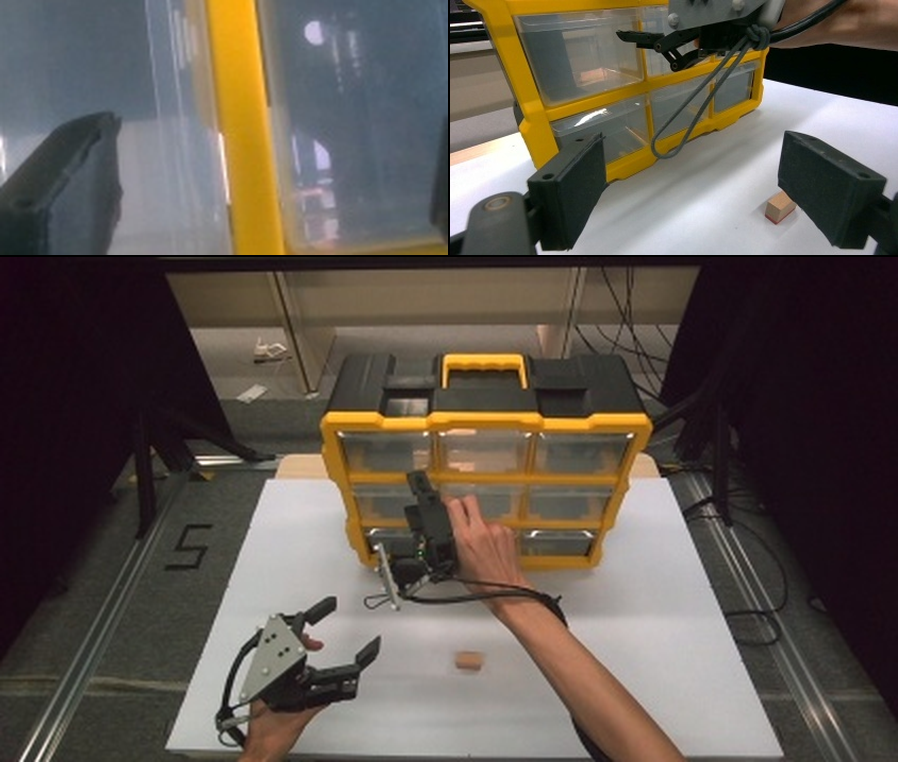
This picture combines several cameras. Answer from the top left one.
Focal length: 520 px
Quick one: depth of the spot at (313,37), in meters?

Approximately 0.135 meters

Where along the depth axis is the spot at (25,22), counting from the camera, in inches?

Approximately 5.4 inches

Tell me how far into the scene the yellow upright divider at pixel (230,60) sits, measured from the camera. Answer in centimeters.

Approximately 12.4 centimeters

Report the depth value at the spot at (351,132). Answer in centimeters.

Approximately 13.6 centimeters

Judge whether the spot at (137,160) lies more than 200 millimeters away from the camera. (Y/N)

N

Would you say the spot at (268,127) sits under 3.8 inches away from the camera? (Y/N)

N

